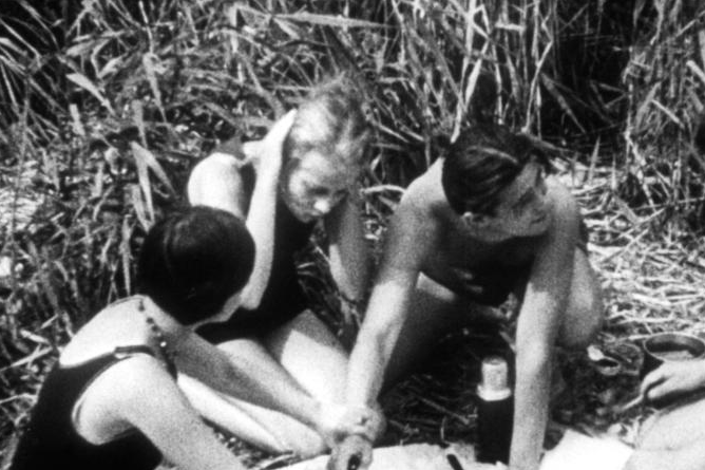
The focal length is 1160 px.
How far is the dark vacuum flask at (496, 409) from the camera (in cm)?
393.0
